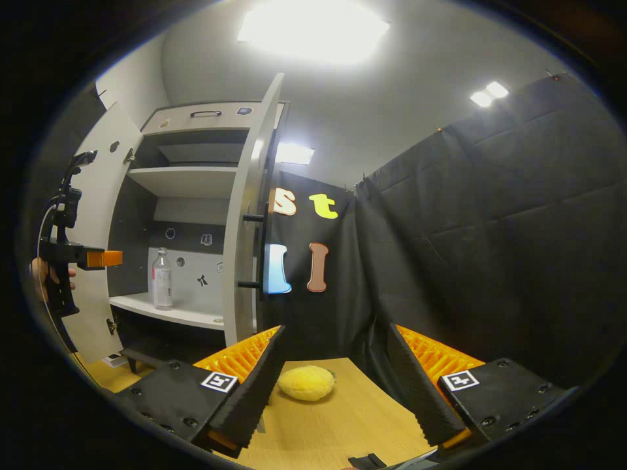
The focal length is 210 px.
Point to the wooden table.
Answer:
(336, 431)

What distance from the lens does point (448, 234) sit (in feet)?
2.58

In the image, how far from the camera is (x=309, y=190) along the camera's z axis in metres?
1.32

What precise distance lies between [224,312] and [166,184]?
64.3 centimetres

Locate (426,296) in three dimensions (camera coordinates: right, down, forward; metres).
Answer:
(0.548, 0.343, 0.872)

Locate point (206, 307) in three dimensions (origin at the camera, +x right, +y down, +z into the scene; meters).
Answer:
(-0.431, 0.313, 0.694)

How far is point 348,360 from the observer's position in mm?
896

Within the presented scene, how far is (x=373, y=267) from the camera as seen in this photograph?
3.861ft

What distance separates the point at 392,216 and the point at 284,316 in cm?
88.4

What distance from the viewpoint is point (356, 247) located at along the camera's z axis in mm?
1324

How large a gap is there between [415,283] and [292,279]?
650 mm

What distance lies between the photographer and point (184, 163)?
737 millimetres

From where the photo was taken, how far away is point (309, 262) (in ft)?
3.76

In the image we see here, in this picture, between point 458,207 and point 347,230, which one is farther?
point 347,230

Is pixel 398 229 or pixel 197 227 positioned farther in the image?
pixel 398 229

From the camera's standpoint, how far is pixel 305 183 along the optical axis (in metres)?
1.34

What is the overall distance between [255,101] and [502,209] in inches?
39.89

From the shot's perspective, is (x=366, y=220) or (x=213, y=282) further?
(x=366, y=220)

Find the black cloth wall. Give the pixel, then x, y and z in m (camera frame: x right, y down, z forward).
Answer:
(505, 247), at (0.698, 0.048, 0.516)
